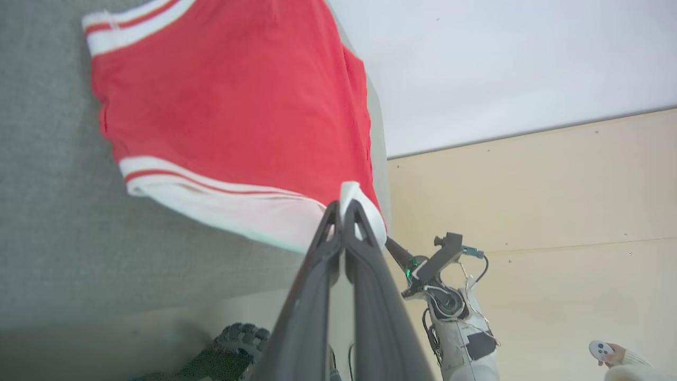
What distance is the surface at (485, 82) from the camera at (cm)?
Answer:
approximately 85.6 centimetres
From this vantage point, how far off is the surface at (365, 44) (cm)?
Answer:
approximately 74.6 centimetres
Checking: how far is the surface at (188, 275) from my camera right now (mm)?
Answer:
approximately 204 millimetres
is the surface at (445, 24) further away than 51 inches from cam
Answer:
no
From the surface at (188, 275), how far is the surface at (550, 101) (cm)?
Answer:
approximately 122.6 centimetres
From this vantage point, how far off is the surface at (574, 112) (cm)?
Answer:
approximately 95.8 centimetres
